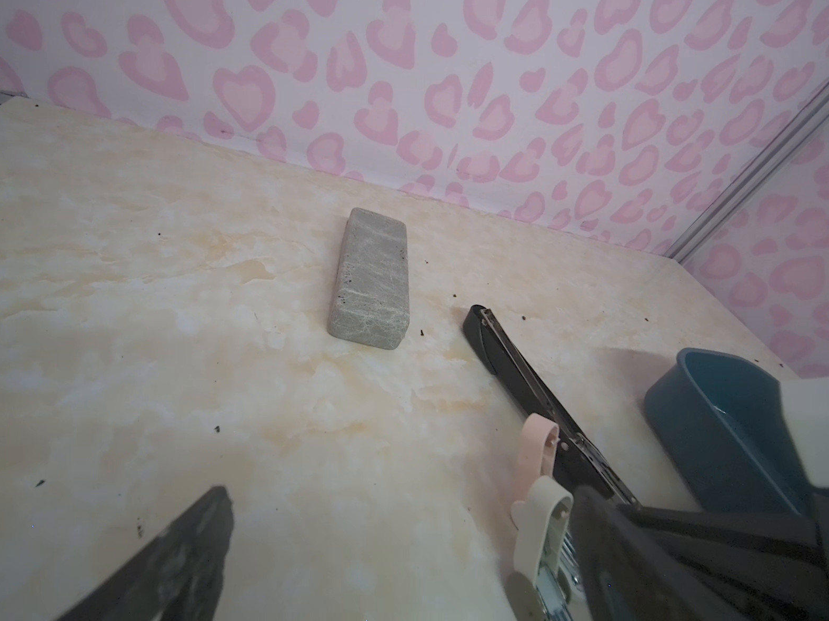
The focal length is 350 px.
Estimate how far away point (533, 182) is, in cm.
62.6
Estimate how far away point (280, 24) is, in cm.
41.9
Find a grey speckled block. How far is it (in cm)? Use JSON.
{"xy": [370, 308], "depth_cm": 29.4}
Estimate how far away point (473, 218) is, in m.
0.57
